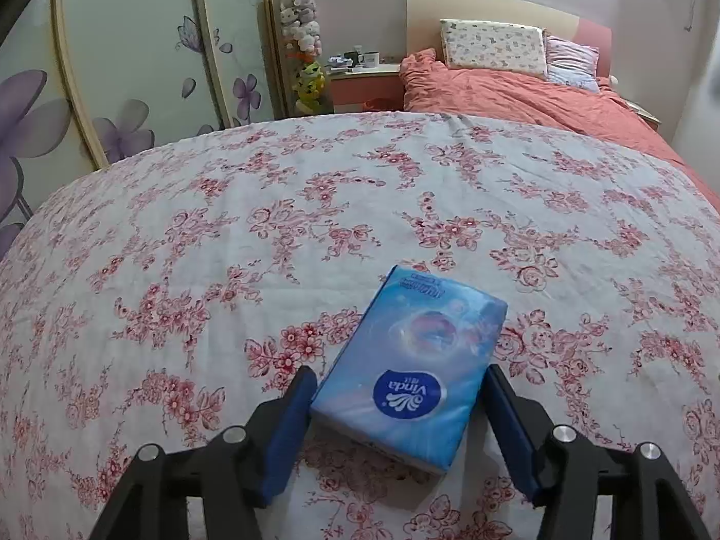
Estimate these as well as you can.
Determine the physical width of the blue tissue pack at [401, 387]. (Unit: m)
Roughly 0.049 metres
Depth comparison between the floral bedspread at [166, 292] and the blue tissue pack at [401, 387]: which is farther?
The floral bedspread
